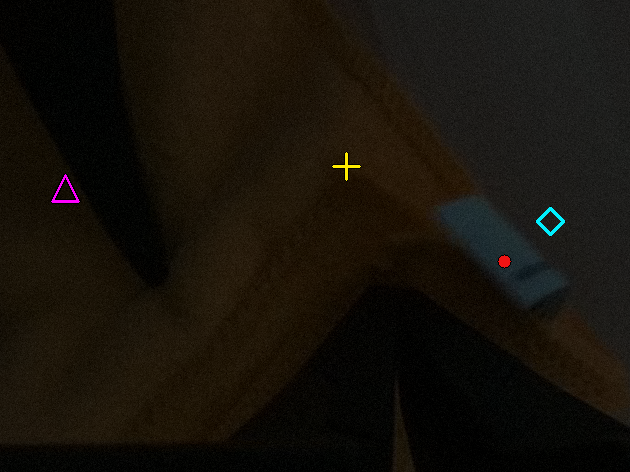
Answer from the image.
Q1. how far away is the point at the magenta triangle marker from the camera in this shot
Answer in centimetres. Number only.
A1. 13.2

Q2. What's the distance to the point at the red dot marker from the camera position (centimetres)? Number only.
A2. 11.0

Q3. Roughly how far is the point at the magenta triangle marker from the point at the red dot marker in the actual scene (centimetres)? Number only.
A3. 9.4

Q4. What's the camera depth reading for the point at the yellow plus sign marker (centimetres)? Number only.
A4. 12.5

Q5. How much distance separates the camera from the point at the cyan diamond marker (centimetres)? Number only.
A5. 13.1

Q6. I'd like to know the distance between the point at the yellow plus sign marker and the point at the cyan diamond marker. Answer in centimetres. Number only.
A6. 4.8

